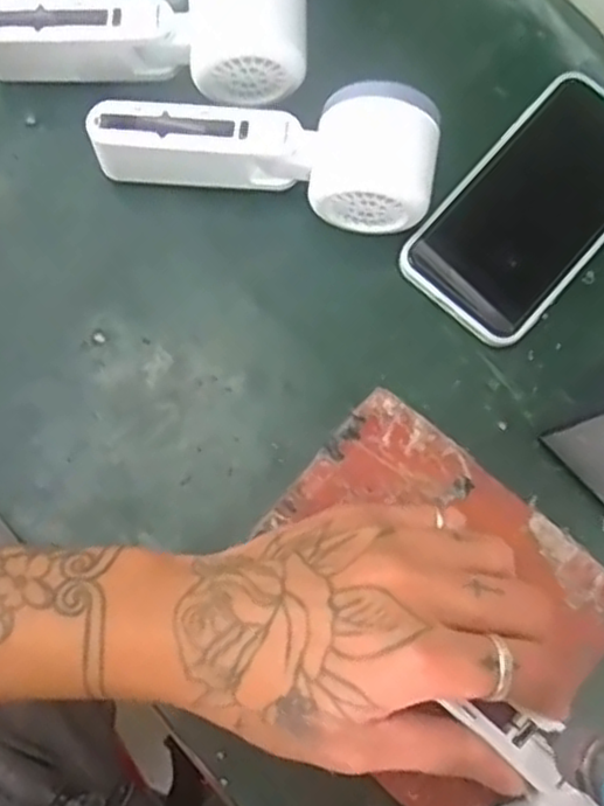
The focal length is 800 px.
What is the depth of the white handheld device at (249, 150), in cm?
39.3
